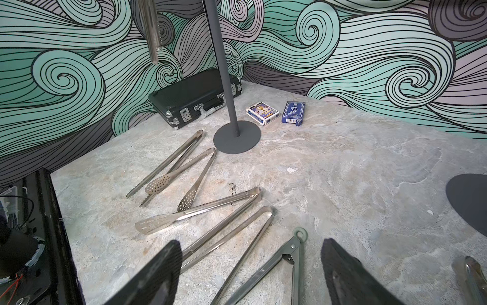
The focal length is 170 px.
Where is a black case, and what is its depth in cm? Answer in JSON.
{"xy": [178, 102], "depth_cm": 57.4}
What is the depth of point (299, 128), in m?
0.514
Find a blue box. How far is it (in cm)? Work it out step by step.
Location: (293, 115)
Edge pixels: (284, 110), (303, 114)
Size in the image = √((303 - 284)² + (114 - 110)²) = 19 px
Physical size ≈ 6.2 cm
Depth = focal length · physical size / size in the image = 170 · 6.2 / 19 = 55.5 cm
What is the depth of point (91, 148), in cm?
60.5
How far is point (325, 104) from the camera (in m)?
0.589
